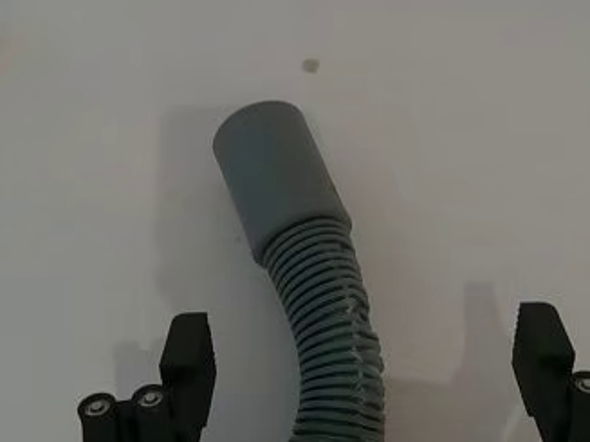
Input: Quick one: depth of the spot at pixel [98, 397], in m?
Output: Roughly 0.149 m from the viewpoint.
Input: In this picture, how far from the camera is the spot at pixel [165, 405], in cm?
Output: Its depth is about 14.7 cm.
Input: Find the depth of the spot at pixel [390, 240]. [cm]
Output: The depth is 18.7 cm.
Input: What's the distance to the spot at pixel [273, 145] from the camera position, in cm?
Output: About 17.5 cm from the camera.
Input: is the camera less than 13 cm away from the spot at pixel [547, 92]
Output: No.
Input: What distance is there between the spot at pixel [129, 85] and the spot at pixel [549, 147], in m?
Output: The distance is about 0.124 m.
